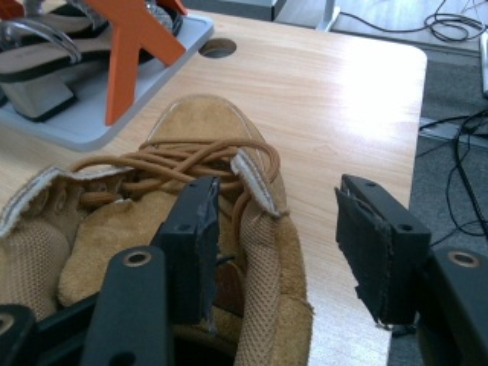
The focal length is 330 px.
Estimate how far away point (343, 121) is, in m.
0.333
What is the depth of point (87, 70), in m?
0.385
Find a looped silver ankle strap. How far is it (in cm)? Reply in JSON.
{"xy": [5, 34], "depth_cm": 32.5}
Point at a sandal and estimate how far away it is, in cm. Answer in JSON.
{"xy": [29, 69], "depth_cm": 29.9}
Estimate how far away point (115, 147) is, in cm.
31.9
